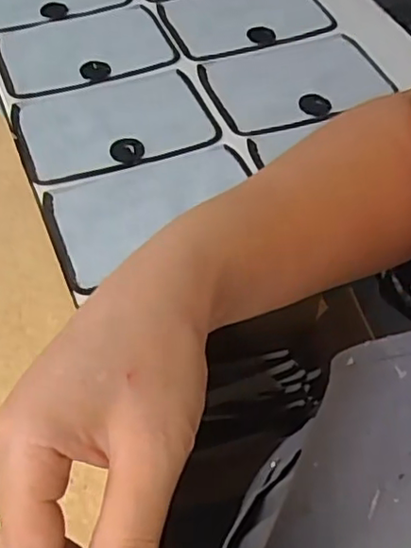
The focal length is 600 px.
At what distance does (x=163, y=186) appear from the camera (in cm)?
63.6

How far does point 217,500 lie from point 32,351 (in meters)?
0.20

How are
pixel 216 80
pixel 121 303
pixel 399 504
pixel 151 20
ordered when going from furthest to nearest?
pixel 151 20 → pixel 216 80 → pixel 121 303 → pixel 399 504

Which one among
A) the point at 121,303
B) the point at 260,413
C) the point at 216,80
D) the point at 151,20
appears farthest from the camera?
the point at 151,20

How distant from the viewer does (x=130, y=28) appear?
775mm

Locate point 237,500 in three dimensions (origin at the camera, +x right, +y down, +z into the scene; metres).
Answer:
(0.025, 0.179, 0.491)

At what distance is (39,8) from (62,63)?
16.1 cm

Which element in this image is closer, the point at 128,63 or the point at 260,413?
the point at 260,413

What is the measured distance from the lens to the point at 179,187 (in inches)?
25.17

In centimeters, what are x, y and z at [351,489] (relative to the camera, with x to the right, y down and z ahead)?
(4.5, 6.7, 19.5)

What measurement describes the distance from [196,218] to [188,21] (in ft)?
2.20

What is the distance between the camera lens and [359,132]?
0.989 ft

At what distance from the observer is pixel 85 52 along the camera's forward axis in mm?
733

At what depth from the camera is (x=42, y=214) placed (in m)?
0.60

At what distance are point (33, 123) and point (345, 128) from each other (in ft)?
1.54

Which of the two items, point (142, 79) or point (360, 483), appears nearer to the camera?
point (360, 483)

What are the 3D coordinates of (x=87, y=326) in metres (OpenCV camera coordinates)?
(-0.038, 0.017, 0.194)

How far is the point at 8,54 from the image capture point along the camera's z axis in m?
0.74

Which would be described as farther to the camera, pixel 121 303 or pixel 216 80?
pixel 216 80

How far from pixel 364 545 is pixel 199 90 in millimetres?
611

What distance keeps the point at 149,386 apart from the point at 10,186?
494 millimetres

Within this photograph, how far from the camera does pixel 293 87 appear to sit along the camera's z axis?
722mm

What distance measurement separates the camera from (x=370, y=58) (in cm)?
76.6
